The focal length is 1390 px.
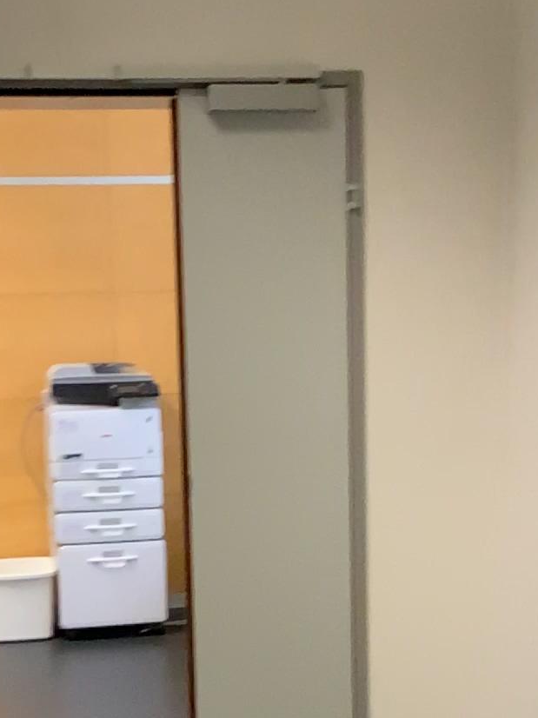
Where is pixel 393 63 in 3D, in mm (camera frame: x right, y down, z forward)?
(304, -724, 3545)

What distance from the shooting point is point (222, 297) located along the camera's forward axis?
3.48m

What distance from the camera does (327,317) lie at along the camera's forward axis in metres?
3.54

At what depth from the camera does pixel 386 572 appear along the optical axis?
142 inches

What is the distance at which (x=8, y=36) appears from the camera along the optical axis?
3.36 meters

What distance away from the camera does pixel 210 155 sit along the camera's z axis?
3.46 m

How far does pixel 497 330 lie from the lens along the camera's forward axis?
3.65 metres

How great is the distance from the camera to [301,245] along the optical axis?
3.52 metres

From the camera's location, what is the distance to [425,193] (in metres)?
3.58

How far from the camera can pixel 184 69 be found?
3.45 metres

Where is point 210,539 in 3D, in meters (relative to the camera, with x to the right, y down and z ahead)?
(-0.15, 0.46, 3.50)
